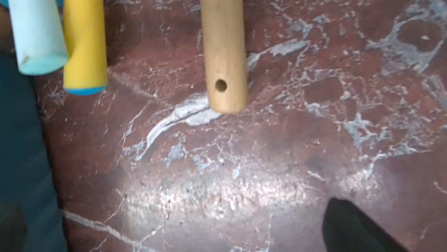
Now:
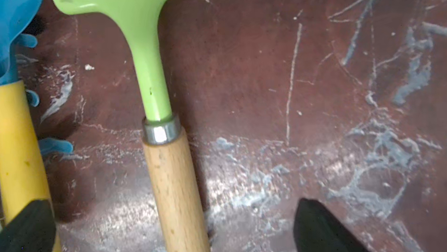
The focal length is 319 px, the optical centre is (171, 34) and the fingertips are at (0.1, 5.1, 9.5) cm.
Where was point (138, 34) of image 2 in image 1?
out of view
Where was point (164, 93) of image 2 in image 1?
out of view
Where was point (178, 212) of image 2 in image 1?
[226, 28]
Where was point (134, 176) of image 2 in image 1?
[180, 23]
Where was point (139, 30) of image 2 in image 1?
out of view
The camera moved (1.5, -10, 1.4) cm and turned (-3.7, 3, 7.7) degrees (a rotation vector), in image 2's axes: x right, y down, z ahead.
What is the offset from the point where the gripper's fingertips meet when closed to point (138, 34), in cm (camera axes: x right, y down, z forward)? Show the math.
In image 1: out of view, so can't triangulate
Depth ≈ 15.0 cm
Right of the camera = (x - centre x) * depth / focal length = (138 - 171) * 15.0 / 319 = -1.6 cm
Down from the camera = (y - centre y) * depth / focal length = (34 - 34) * 15.0 / 319 = 0.0 cm
From the fingertips = (right, down, depth) - fingertips = (-1.6, 0.0, 15.0) - (0.1, 5.1, 9.5) = (-1.7, -5.1, 5.5) cm
Between the fingers? no
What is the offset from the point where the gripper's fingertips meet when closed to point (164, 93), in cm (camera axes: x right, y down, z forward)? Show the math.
In image 1: out of view, so can't triangulate
Depth ≈ 15.6 cm
Right of the camera ≈ -0.3 cm
Down from the camera ≈ 2.7 cm
From the fingertips = (right, down, depth) - fingertips = (-0.3, 2.7, 15.6) - (0.1, 5.1, 9.5) = (-0.4, -2.4, 6.1) cm
Between the fingers? no
